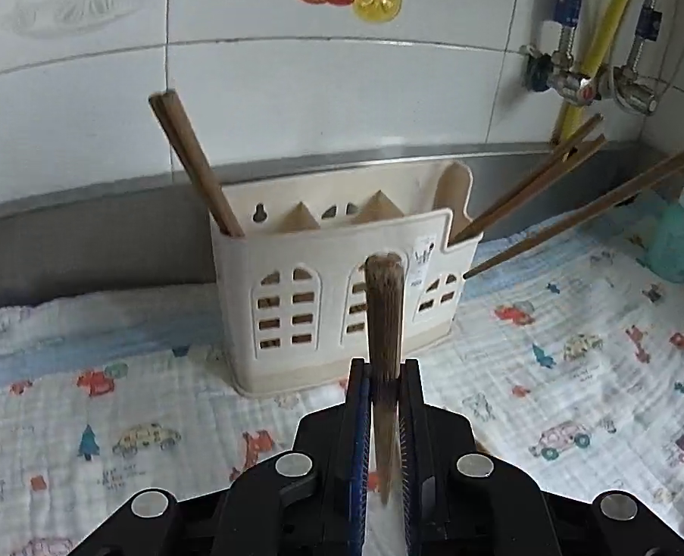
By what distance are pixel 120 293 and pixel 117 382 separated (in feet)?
0.263

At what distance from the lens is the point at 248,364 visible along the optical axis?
31.9 cm

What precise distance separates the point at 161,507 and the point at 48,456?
0.286m

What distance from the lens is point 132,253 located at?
36.9cm

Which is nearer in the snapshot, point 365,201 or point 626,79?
point 365,201

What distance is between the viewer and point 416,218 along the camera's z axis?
0.284 metres

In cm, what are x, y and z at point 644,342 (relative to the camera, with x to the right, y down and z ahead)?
(30.7, 7.0, 40.2)

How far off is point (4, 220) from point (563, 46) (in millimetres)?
550

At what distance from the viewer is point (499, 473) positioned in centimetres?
7.1

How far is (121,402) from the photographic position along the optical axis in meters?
0.314

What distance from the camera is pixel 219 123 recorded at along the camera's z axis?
0.363 m

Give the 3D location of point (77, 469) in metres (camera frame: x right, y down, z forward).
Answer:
(-0.183, 0.131, 0.264)

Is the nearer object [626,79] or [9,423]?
[9,423]

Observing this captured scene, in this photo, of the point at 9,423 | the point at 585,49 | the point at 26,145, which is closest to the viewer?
the point at 9,423

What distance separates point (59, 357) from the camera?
13.16 inches

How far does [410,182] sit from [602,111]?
371 millimetres

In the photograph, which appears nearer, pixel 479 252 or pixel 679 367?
pixel 679 367

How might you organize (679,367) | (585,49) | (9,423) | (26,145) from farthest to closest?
(585,49) → (679,367) → (26,145) → (9,423)

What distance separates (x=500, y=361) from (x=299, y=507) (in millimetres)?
341

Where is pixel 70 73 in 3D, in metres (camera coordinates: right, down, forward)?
(-0.210, -0.149, 0.285)

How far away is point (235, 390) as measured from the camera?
339mm

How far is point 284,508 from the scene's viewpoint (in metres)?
0.069

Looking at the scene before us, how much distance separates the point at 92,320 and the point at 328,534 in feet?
1.163
